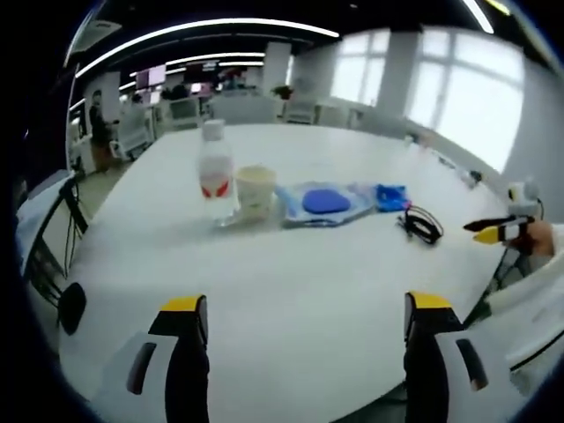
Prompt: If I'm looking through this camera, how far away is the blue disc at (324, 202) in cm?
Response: 39.1

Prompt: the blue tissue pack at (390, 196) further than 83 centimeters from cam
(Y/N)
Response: N

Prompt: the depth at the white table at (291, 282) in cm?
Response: 24.9

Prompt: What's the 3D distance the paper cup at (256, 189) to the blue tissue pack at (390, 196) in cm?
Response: 35.3

